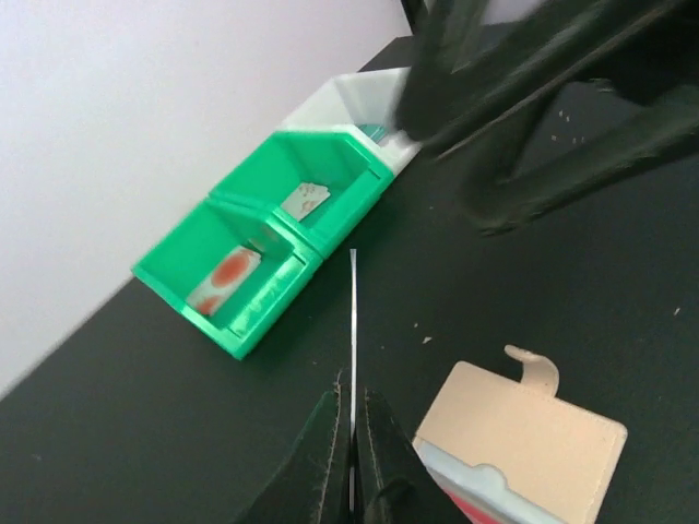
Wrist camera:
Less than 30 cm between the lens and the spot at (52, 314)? nope
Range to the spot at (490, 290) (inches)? Estimated at 12.9 in.
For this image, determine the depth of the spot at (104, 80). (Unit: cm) Looks like 55.6 cm.
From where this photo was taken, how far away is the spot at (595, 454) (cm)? Somewhere near 22.2 cm.
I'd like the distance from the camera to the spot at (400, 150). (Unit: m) 0.456 m.
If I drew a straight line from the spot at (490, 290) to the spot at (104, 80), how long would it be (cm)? Just about 55.5 cm.
